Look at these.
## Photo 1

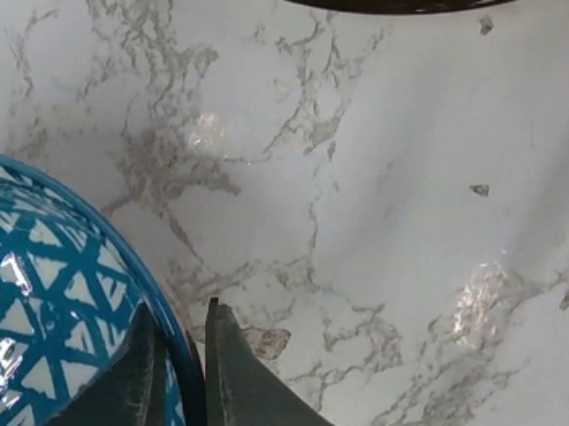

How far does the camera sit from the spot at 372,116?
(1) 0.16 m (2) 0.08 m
(1)
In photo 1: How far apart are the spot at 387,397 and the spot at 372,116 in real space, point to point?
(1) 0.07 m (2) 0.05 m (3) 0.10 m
(1)
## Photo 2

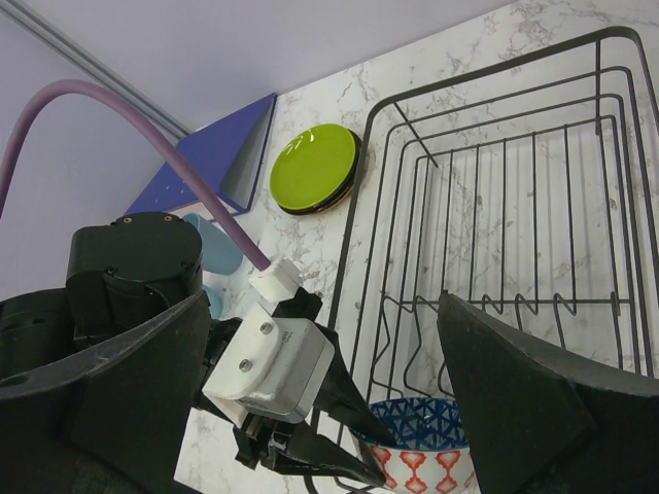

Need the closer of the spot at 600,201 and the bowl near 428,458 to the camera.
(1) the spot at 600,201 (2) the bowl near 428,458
(2)
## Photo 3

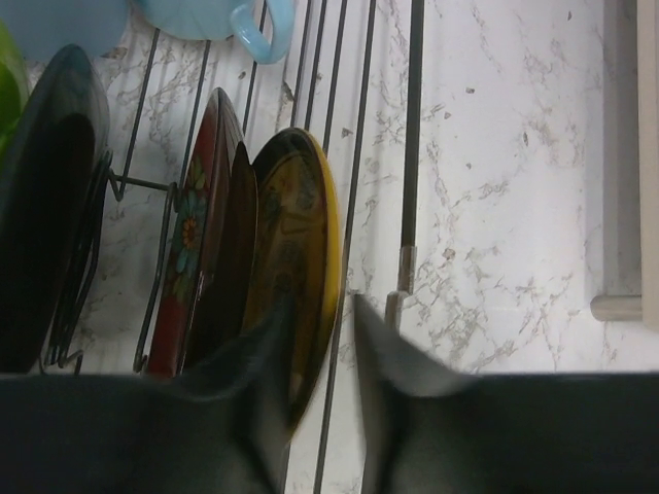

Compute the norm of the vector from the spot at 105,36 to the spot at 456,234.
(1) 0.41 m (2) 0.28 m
(2)
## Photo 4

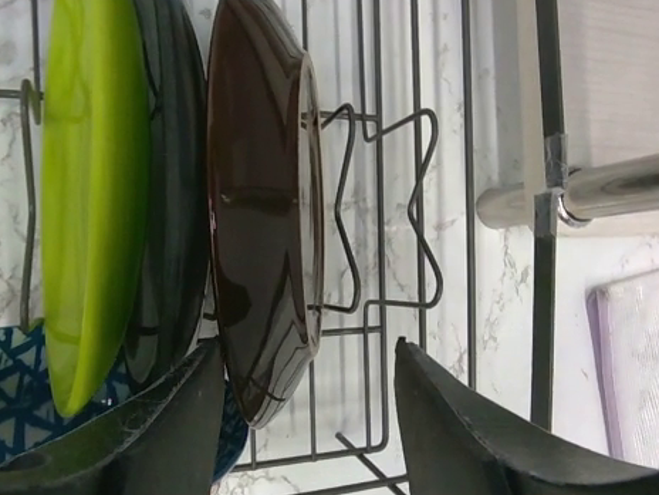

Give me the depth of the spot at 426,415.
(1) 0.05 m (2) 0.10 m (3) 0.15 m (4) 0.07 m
(2)
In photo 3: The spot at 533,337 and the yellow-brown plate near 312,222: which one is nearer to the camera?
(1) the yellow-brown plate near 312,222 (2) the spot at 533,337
(1)
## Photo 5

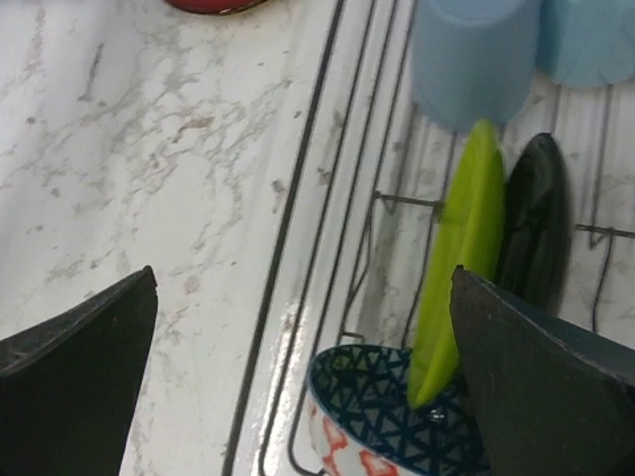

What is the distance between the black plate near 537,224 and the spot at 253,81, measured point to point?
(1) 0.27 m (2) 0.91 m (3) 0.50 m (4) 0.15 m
(1)
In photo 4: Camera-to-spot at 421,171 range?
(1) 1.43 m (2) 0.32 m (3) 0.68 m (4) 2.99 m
(2)
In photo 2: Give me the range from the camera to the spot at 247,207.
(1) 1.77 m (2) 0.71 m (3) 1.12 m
(2)
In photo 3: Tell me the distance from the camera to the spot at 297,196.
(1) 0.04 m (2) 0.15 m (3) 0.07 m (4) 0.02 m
(2)
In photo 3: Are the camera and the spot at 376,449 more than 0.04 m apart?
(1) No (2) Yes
(2)
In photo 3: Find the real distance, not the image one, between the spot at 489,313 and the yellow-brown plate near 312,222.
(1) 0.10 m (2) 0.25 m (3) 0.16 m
(2)
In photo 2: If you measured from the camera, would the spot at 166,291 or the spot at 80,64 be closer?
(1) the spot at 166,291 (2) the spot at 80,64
(1)
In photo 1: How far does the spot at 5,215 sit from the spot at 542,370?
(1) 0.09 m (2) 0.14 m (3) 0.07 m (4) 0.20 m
(2)
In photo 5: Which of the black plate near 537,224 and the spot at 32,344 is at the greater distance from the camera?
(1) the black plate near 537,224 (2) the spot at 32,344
(1)
